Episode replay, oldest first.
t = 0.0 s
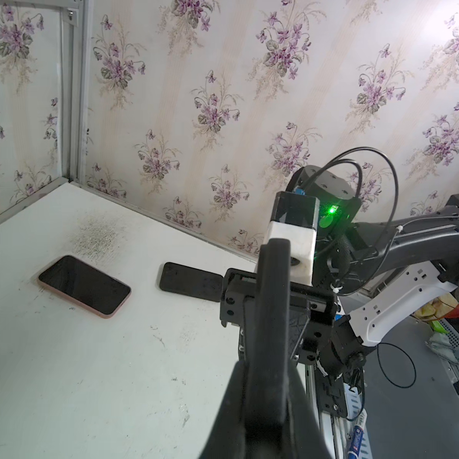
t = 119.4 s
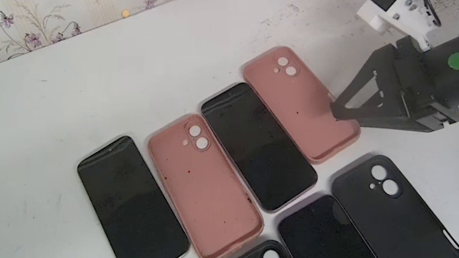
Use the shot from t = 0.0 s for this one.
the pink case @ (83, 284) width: 3 inches
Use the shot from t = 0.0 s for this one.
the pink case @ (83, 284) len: 6 inches
